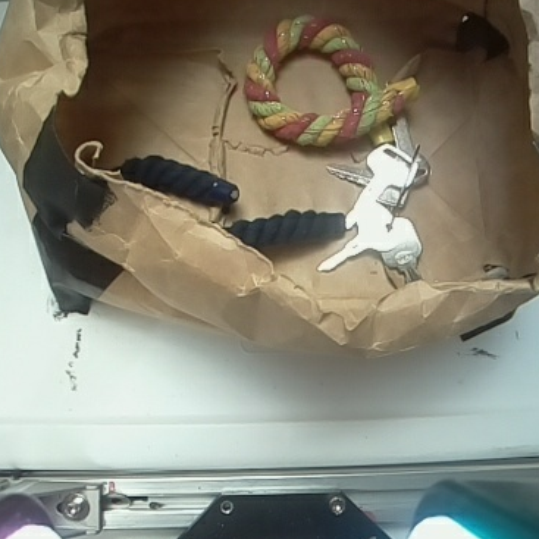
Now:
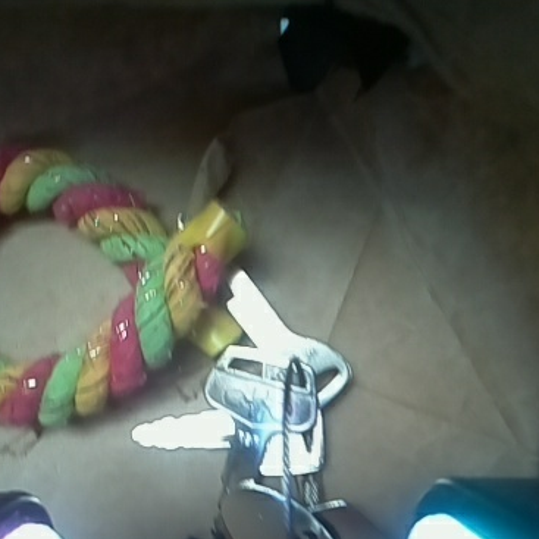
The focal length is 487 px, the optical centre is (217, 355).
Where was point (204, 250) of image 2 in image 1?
[401, 94]
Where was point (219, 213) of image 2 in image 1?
[413, 82]
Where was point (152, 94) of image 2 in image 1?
[394, 23]
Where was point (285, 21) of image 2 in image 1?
[466, 17]
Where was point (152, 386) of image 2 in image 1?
[342, 149]
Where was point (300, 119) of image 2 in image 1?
[454, 63]
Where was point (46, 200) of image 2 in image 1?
[333, 49]
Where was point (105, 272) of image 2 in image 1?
[341, 93]
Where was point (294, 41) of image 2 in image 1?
[465, 27]
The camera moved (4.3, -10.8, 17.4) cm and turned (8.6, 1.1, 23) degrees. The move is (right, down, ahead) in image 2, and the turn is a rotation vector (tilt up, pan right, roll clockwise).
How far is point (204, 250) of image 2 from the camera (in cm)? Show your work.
Same point in image 1: (401, 94)
Lens distortion: too large to triangulate
Depth ≈ 11.0 cm
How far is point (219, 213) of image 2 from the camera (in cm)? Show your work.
Same point in image 1: (413, 82)
Lens distortion: too large to triangulate
Depth ≈ 10.9 cm
